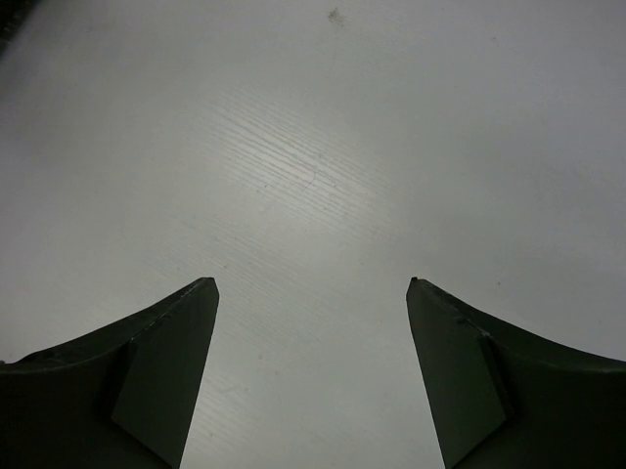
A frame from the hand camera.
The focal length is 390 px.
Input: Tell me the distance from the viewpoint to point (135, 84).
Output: Approximately 35.3 centimeters
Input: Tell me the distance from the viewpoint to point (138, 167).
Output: Approximately 33.6 centimeters
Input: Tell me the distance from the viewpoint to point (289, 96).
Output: Approximately 33.7 centimeters
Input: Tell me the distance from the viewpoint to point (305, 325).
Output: Approximately 29.8 centimeters
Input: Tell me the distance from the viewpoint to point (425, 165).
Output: Approximately 31.4 centimeters
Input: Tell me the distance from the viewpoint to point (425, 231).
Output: Approximately 30.4 centimeters
